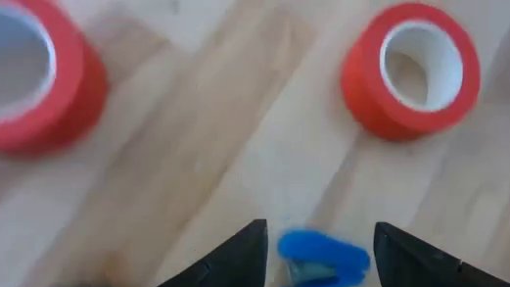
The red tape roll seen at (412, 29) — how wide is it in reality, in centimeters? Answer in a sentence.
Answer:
A grasp on the red tape roll seen at (412, 29) requires a jaw opening of about 6 cm.
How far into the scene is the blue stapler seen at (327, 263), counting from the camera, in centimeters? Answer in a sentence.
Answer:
Relative to the camera, the blue stapler seen at (327, 263) sits at a depth of 14 cm.
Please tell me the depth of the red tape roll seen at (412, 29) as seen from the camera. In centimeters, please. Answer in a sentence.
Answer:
The estimated depth of the red tape roll seen at (412, 29) from the camera is 15 cm.
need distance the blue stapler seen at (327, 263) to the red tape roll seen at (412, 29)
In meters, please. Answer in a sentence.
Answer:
The Euclidean distance from the blue stapler seen at (327, 263) to the red tape roll seen at (412, 29) measures 0.12 m.
